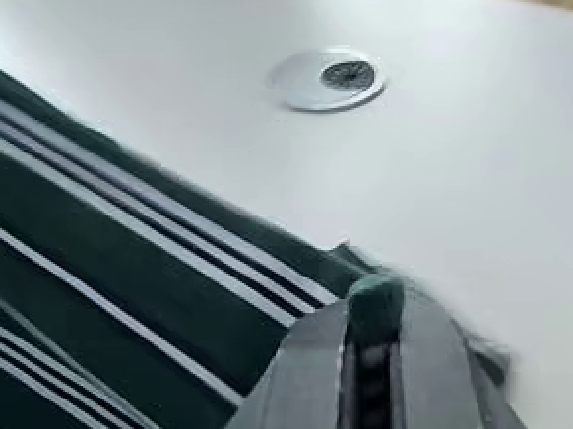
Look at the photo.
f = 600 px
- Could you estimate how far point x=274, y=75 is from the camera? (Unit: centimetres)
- Point x=274, y=75 sits about 31.4 cm away.
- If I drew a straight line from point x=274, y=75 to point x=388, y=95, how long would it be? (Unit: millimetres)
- It comes to 61 mm.
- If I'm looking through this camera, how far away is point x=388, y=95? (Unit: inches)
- 11.3 in from the camera.
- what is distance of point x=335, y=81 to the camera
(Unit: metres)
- 0.302 m from the camera.
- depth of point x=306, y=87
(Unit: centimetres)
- It's about 30.0 cm away.
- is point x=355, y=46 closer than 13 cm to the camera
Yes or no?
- No
